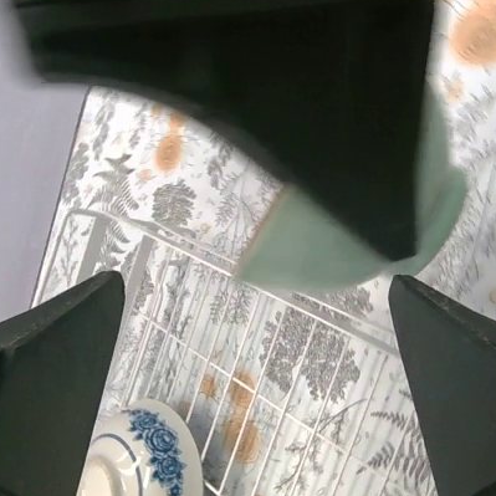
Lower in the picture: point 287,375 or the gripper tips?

Point 287,375.

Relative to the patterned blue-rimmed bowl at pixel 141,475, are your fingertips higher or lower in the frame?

Higher.

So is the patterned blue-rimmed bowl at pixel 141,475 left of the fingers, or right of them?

Left.

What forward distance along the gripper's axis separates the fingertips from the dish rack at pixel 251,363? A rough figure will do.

Roughly 9 centimetres.

